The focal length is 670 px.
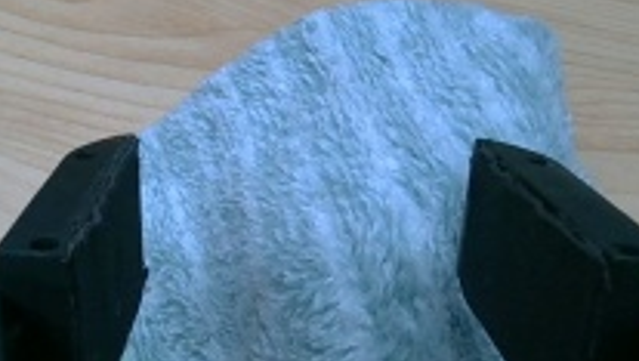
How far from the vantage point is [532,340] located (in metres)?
0.085

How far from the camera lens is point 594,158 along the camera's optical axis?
200 mm

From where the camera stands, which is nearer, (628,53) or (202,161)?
(202,161)

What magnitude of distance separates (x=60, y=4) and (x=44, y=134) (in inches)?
2.69

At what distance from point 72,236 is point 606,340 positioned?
5.9 cm

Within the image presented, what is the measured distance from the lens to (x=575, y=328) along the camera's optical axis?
78 millimetres

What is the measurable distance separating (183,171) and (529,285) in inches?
3.38

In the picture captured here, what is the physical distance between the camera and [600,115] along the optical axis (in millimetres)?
212

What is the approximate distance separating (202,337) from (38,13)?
0.542ft

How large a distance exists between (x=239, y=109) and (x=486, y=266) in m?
0.073

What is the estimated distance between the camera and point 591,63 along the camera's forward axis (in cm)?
22.7

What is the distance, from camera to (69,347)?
0.231 ft

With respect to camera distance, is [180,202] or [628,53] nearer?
[180,202]

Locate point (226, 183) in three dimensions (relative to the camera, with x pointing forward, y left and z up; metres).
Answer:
(0.132, 0.019, -0.001)

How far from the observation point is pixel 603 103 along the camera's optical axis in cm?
21.5

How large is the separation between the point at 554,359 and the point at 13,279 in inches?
2.43

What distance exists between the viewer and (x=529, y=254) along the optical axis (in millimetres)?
84

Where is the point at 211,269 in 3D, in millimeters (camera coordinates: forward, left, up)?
(125, 21, -17)

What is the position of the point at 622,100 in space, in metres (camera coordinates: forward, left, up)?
(0.217, -0.092, 0.025)

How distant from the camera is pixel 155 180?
0.505ft
